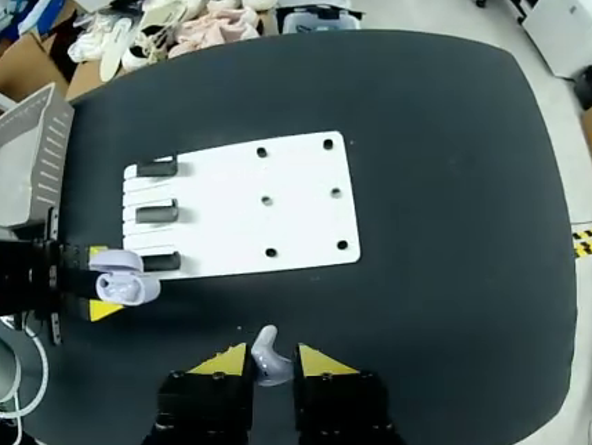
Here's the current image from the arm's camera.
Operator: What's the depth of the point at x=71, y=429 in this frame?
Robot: The depth of the point at x=71, y=429 is 30.6 centimeters.
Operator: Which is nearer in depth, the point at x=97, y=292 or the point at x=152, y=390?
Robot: In the depth comparison of the point at x=97, y=292 and the point at x=152, y=390, the closer one is the point at x=97, y=292.
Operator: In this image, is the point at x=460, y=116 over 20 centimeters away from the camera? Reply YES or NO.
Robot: YES
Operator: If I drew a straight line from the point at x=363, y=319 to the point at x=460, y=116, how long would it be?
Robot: A string stretched from the point at x=363, y=319 to the point at x=460, y=116 would measure 31.1 centimeters.
